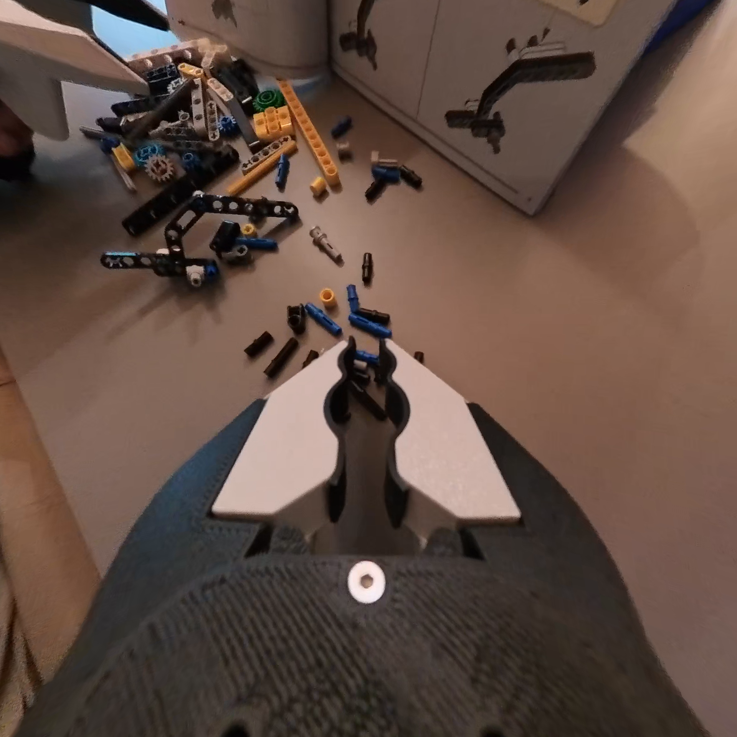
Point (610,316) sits 0.153 m from the camera.
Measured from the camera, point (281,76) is 0.215 m away.
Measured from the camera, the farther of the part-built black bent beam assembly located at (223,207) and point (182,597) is the part-built black bent beam assembly located at (223,207).
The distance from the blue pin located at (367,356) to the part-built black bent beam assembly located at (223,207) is 0.115 m.
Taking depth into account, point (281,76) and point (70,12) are 0.113 m apart.
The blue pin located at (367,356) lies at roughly 0.156 m from the camera.
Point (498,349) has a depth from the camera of 0.154 m.
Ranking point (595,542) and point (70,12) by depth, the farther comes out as point (70,12).
